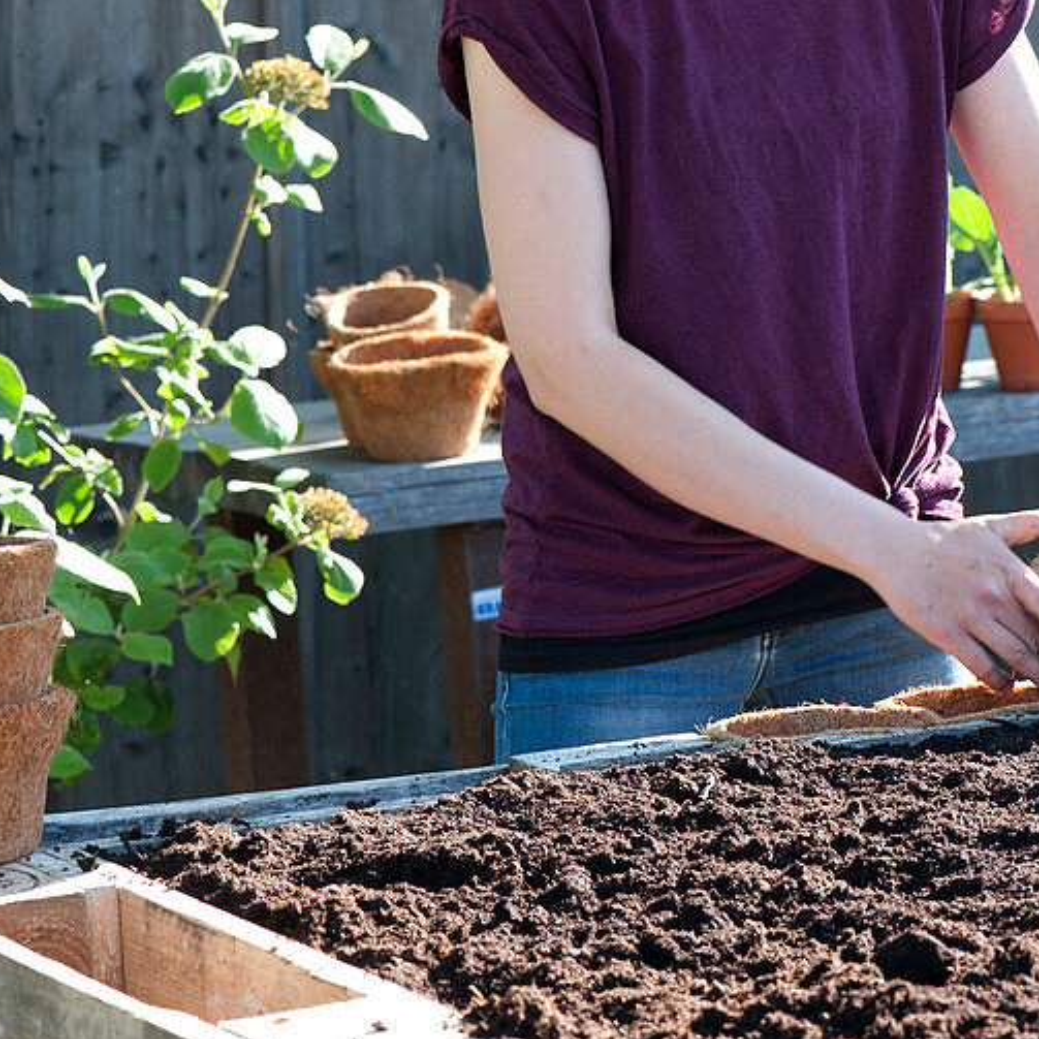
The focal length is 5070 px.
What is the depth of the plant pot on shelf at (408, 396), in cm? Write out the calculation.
Edge pixels: (312, 357), (505, 357)
Physical size ≈ 24.0 cm
Size in pixels = 505 − 312 = 193 px
Depth = focal length × physical size ÷ size in pixels = 5070 × 24.0 ÷ 193 = 630.5 cm
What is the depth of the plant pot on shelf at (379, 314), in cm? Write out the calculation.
Edge pixels: (308, 313), (448, 291)
Physical size ≈ 18.9 cm
Size in pixels = √((448 − 308)² + (313 − 291)²) = 142 px
Depth = focal length × physical size ÷ size in pixels = 5070 × 18.9 ÷ 142 = 674.8 cm
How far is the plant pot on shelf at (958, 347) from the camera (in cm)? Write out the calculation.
Edge pixels: (959, 289), (953, 392)
Physical size ≈ 14.8 cm
Size in pixels = √((959 − 953)² + (392 − 289)²) = 103 px
Depth = focal length × physical size ÷ size in pixels = 5070 × 14.8 ÷ 103 = 728.5 cm
